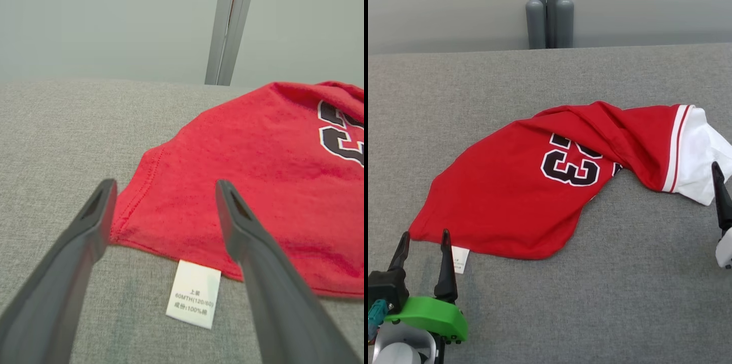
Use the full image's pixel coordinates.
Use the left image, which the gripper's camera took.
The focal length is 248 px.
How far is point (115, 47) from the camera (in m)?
0.646
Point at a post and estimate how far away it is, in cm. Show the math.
Location: (224, 45)
Endpoints: (211, 39), (239, 44)
Size in the image = √((239 - 211)² + (44 - 39)²) = 28 px
Real size ≈ 7.3 cm
Depth = focal length · real size / size in the image = 248 · 7.3 / 28 = 64.7 cm
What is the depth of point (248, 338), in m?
0.130
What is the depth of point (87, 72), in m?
0.689
